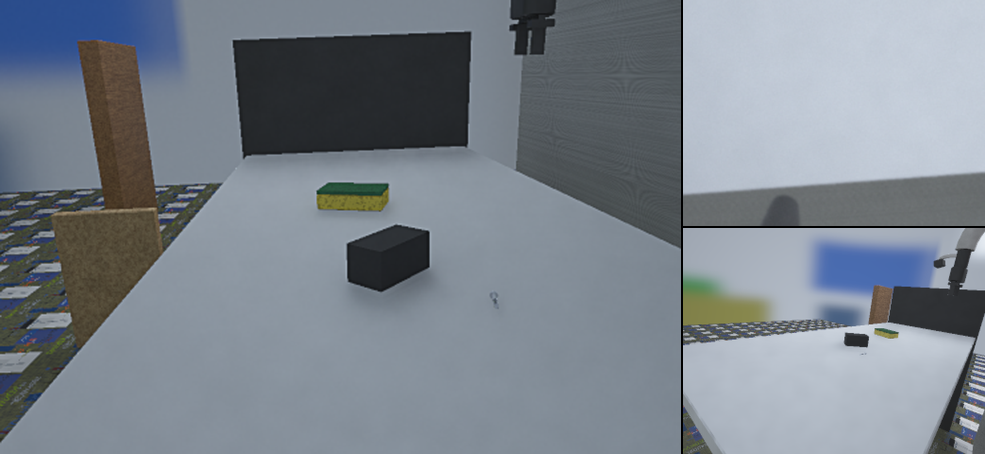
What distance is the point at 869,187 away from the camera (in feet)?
2.272

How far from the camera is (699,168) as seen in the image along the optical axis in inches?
14.58

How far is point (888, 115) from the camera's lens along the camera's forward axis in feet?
1.126

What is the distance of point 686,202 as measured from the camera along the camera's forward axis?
717mm

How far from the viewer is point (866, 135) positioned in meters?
0.350

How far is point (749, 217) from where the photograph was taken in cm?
63.8

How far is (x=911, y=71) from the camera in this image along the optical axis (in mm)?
330
